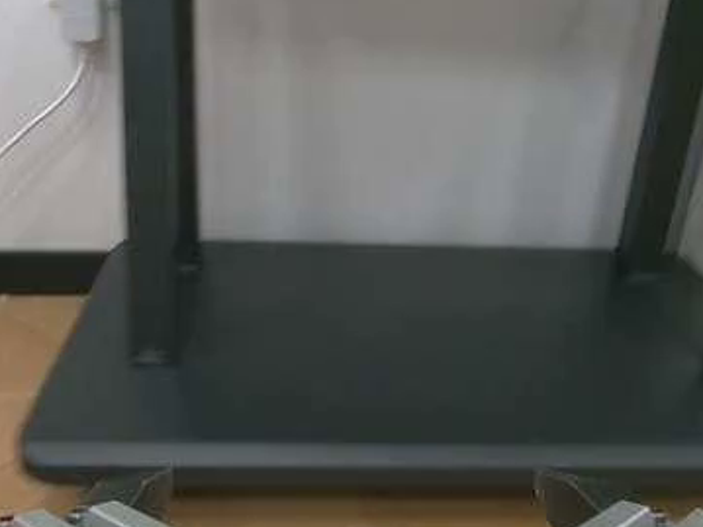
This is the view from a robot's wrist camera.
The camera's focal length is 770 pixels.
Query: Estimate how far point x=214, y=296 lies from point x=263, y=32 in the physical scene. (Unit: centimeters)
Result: Approximately 31 centimeters.
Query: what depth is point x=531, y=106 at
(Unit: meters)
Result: Estimated at 0.95 meters.
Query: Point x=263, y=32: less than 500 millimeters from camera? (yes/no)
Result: no
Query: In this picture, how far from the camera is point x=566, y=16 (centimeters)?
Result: About 92 centimeters from the camera.
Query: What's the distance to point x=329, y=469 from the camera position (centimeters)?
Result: About 56 centimeters from the camera.
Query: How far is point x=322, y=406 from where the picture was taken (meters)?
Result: 0.62 meters.
